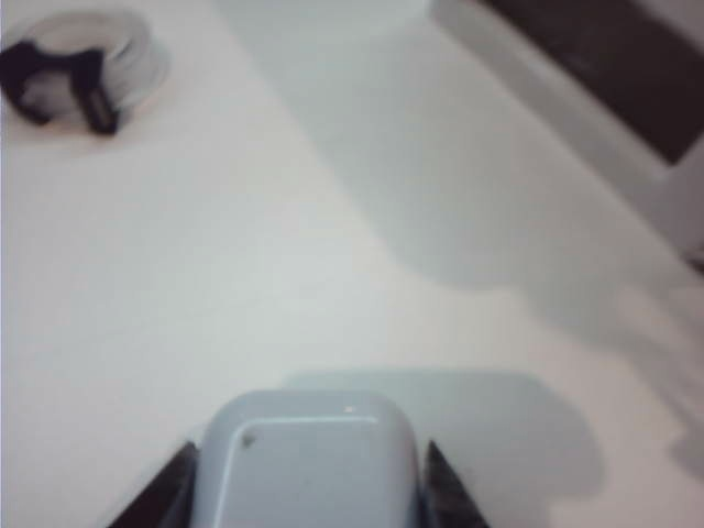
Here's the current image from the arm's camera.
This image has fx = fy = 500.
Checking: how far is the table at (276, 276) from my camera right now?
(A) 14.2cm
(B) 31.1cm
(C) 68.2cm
A
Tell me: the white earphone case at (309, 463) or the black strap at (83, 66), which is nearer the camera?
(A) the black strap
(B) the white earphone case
B
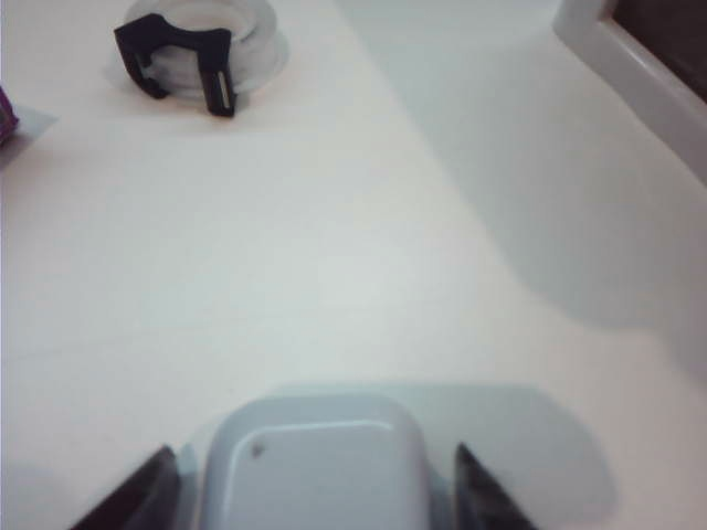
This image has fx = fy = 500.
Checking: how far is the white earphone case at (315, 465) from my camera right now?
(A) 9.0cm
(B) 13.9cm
A
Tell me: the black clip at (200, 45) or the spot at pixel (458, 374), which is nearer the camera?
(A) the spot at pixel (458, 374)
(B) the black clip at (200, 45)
A
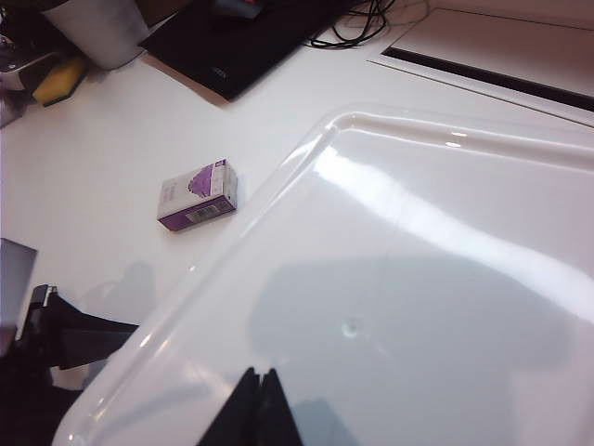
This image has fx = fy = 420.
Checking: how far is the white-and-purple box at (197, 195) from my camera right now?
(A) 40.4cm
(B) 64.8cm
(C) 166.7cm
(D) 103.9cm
A
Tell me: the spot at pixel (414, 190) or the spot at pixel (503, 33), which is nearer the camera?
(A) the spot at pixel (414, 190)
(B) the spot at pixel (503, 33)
A
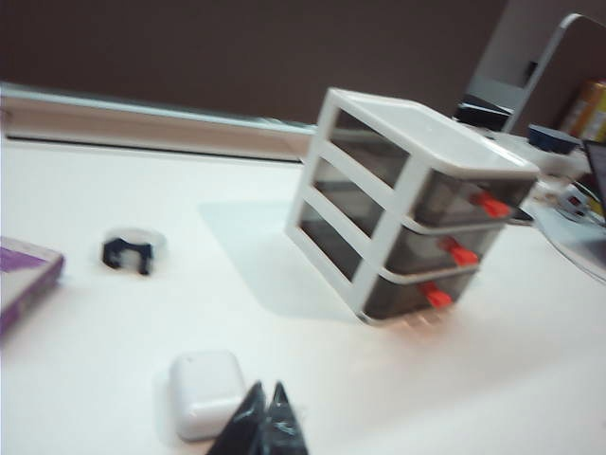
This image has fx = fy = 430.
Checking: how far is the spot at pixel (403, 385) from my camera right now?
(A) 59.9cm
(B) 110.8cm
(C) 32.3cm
C
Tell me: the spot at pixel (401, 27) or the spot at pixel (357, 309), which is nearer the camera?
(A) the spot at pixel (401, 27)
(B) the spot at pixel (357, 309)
B
